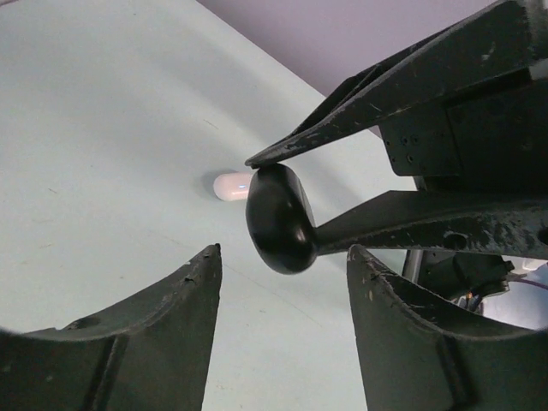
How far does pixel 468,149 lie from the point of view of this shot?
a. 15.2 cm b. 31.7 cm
a

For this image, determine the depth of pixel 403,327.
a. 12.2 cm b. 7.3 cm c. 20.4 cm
b

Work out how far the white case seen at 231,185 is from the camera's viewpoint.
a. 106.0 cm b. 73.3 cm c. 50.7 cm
c

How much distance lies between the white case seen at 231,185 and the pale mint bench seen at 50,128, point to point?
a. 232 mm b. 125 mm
a

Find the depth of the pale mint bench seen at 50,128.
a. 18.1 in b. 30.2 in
a

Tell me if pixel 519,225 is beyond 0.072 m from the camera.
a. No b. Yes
b

